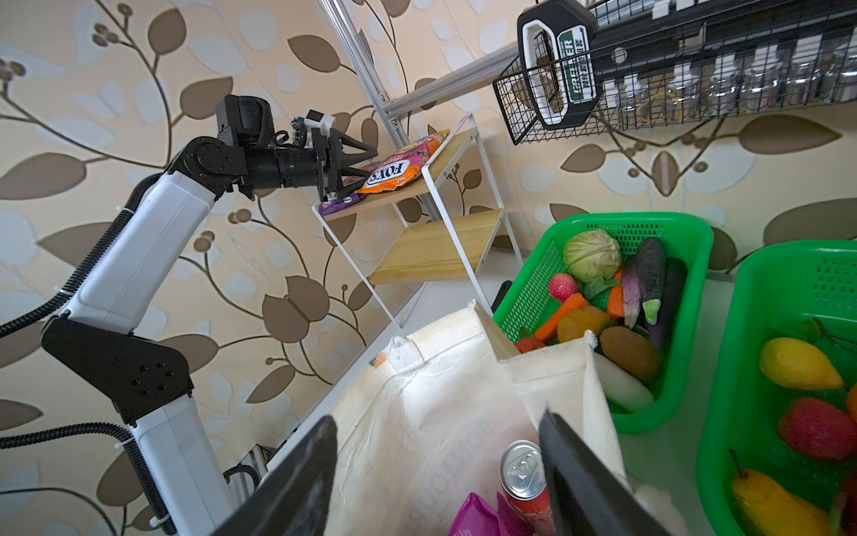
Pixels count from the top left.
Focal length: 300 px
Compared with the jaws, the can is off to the right.
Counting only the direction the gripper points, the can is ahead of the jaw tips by 135 mm.
